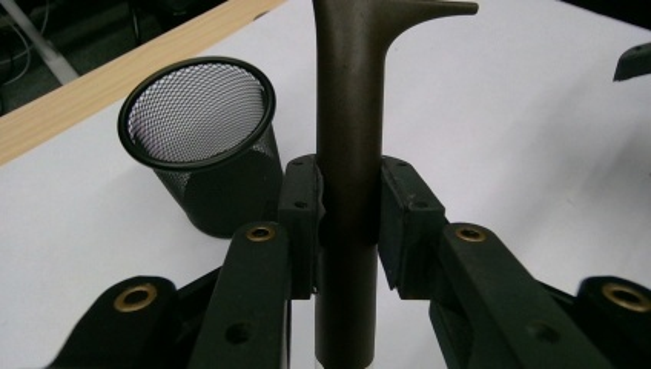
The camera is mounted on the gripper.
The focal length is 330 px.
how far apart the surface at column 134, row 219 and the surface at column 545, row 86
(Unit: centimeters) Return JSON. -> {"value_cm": 40.2}
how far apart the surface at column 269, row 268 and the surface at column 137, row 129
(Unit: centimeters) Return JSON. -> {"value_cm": 17.6}
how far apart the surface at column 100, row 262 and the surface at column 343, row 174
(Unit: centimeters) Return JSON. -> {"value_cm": 24.4}
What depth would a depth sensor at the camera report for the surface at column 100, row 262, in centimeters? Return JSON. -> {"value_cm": 24.5}
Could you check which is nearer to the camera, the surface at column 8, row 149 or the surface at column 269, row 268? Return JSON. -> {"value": "surface at column 269, row 268"}
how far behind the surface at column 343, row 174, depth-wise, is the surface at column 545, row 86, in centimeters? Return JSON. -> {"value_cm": 25.4}
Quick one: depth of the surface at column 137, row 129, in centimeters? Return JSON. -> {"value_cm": 19.7}
